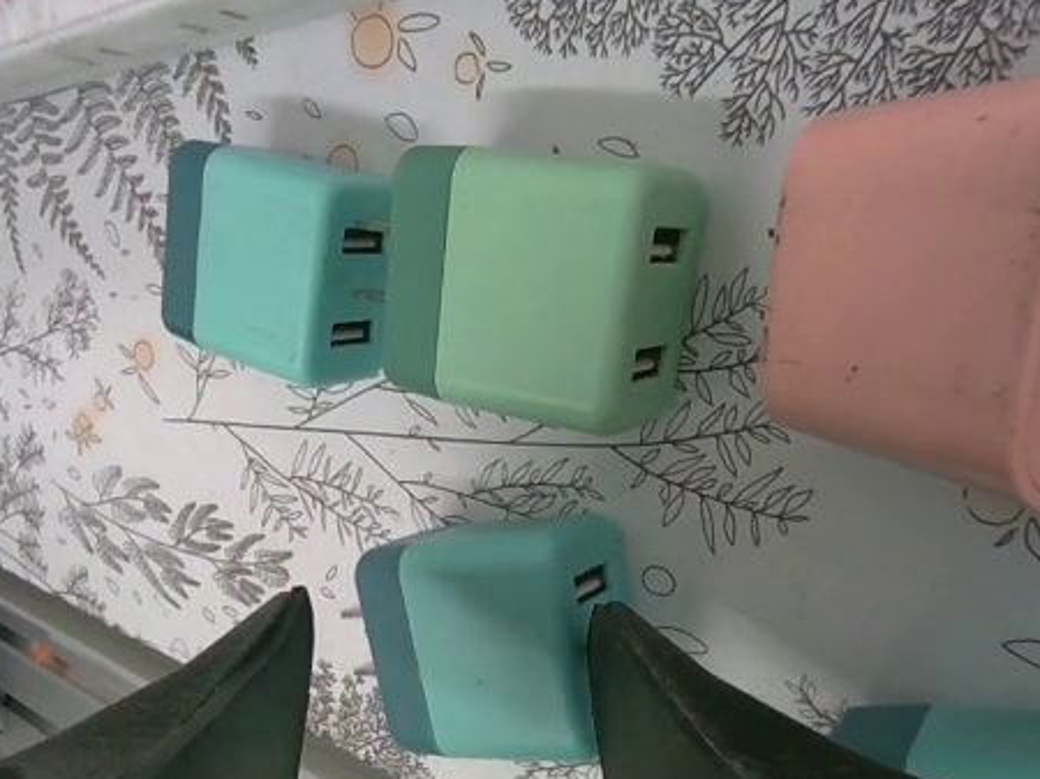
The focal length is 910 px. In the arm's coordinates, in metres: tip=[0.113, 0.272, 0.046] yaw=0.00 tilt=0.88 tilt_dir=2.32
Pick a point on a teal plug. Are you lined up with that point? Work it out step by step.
Teal plug: at (491, 639)
Spot straight below the gripper: (486, 605)
Offset right in the picture ≈ 0.001 m
Offset up in the picture ≈ -0.006 m
Picture right, in the arm's axes = (cos(yaw), sin(yaw)) = (cos(0.00), sin(0.00)) = (1.000, 0.000)
Picture up, in the arm's axes = (-sin(yaw), cos(yaw)) = (0.000, 1.000)
Move = offset right * picture right + offset up * picture up = 0.001 * (1.000, 0.000) + (-0.006) * (0.000, 1.000) = (0.001, -0.006) m
New position = tip + move = (0.113, 0.272) + (0.001, -0.006) = (0.114, 0.266) m
Distance to move = sqrt(0.001^2 + (-0.006)^2) = 0.006 m
Lined up (within 0.02 m)? 0.006 < 0.02, so yes
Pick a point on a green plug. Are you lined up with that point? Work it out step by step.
Green plug: at (560, 278)
Spot straight below the gripper: (486, 605)
Offset right in the picture ≈ 0.013 m
Offset up in the picture ≈ 0.055 m
Picture right, in the arm's axes = (cos(yaw), sin(yaw)) = (cos(0.00), sin(0.00)) = (1.000, 0.000)
Picture up, in the arm's axes = (-sin(yaw), cos(yaw)) = (0.000, 1.000)
Move = offset right * picture right + offset up * picture up = 0.013 * (1.000, 0.000) + 0.055 * (0.000, 1.000) = (0.013, 0.055) m
New position = tip + move = (0.113, 0.272) + (0.013, 0.055) = (0.126, 0.327) m
Distance to move = sqrt(0.013^2 + 0.055^2) = 0.057 m
Lined up (within 0.02 m)? 0.057 >= 0.02, so no
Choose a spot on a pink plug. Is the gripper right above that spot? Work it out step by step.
Pink plug: at (1011, 278)
Spot straight below the gripper: (486, 605)
Offset right in the picture ≈ 0.074 m
Offset up in the picture ≈ 0.056 m
Picture right, in the arm's axes = (cos(yaw), sin(yaw)) = (cos(0.00), sin(0.00)) = (1.000, 0.000)
Picture up, in the arm's axes = (-sin(yaw), cos(yaw)) = (0.000, 1.000)
Move = offset right * picture right + offset up * picture up = 0.074 * (1.000, 0.000) + 0.056 * (0.000, 1.000) = (0.074, 0.056) m
New position = tip + move = (0.113, 0.272) + (0.074, 0.056) = (0.187, 0.328) m
Distance to move = sqrt(0.074^2 + 0.056^2) = 0.093 m
Lined up (within 0.02 m)? 0.093 >= 0.02, so no
